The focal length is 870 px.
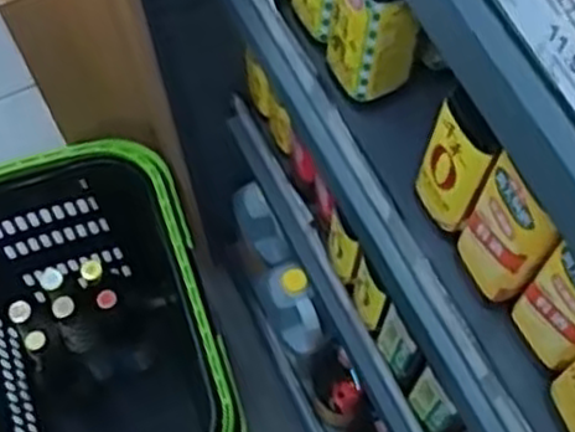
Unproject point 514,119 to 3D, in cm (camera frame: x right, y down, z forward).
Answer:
(14.0, -5.9, 53.4)

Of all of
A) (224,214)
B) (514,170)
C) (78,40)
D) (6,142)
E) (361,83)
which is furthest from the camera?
(6,142)

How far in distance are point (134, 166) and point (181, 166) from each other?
0.128 metres

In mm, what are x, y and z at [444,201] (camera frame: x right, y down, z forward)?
(117, -11, 649)

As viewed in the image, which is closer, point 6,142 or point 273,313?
point 273,313

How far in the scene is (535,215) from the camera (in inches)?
21.66

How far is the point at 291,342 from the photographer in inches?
49.62

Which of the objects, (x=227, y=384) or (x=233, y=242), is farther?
(x=233, y=242)

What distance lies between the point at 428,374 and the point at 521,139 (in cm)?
37.9

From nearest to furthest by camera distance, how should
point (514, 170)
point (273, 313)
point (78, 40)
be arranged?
point (514, 170) < point (78, 40) < point (273, 313)

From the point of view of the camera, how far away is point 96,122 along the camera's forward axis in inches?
49.56

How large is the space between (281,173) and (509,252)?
1.747 ft

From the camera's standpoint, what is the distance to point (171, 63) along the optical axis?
1.130 m

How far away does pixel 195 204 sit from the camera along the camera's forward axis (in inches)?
55.87

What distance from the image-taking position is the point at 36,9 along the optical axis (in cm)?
105.9

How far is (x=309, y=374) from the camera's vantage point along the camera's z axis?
4.221 ft

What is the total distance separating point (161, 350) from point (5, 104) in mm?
685

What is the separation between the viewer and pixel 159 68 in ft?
3.835

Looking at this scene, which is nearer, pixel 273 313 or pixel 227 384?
pixel 227 384

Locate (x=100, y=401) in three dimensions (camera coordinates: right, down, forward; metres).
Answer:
(-0.300, 0.298, 1.398)

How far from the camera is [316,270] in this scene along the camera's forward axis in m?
1.082

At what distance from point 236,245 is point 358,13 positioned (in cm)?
80.9

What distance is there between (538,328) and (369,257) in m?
0.226
